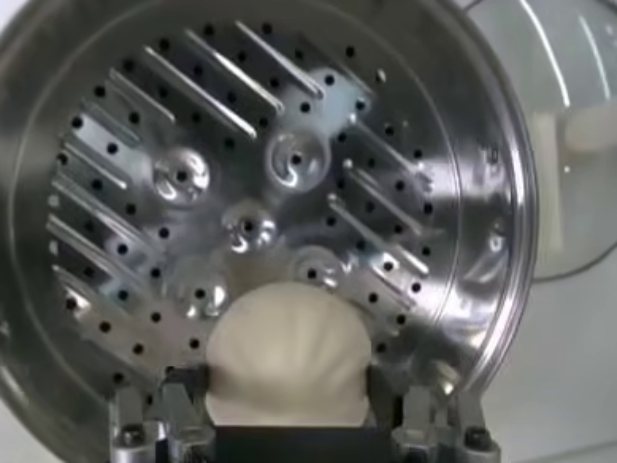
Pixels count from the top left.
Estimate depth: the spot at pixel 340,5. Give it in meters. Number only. 0.317
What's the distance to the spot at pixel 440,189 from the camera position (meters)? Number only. 0.351
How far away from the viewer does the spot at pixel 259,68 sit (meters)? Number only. 0.319
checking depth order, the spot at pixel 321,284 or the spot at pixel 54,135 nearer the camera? spot at pixel 54,135
